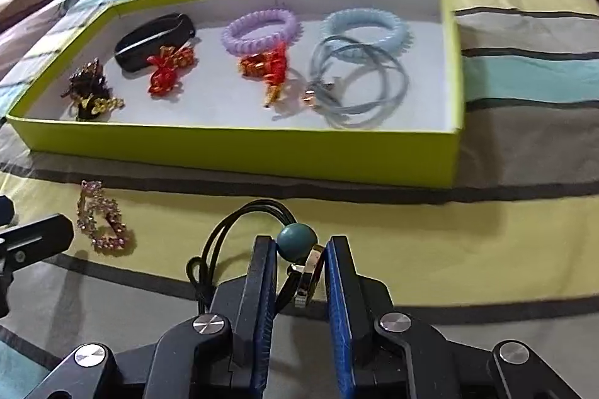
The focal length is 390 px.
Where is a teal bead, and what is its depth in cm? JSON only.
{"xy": [298, 239], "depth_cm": 11.5}
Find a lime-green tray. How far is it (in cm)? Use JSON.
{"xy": [301, 145], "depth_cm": 15.1}
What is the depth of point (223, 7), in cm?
28.1
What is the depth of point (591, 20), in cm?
20.8
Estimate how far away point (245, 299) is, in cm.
8.8
